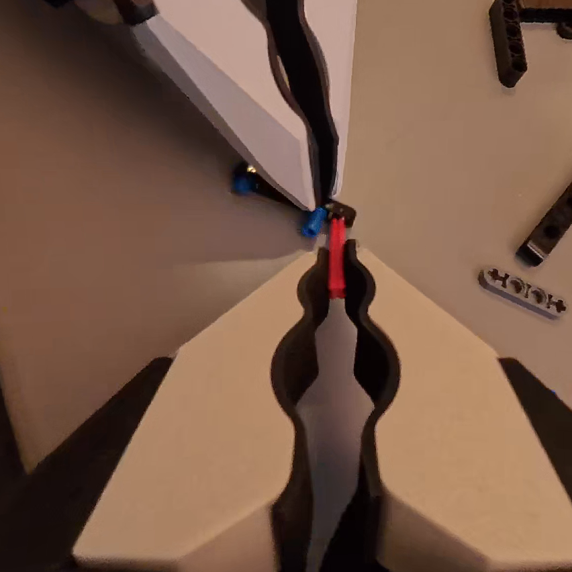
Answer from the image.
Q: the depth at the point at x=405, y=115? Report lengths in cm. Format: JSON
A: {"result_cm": 19.0}
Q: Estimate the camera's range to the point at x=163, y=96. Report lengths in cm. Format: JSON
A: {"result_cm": 17.8}
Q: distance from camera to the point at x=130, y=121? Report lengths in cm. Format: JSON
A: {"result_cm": 17.3}
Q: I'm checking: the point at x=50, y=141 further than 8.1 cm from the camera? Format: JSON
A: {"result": true}
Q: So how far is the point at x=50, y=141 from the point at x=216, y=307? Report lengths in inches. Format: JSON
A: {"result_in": 2.7}
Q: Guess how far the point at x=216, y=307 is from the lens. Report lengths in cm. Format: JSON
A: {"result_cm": 15.7}
